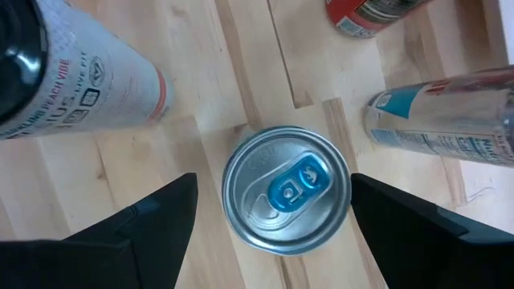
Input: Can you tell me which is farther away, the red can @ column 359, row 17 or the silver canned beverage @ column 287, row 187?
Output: The red can.
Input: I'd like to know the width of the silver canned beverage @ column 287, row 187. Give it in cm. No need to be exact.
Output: 5 centimeters.
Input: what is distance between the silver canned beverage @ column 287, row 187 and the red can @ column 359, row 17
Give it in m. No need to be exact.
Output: 0.15 meters.
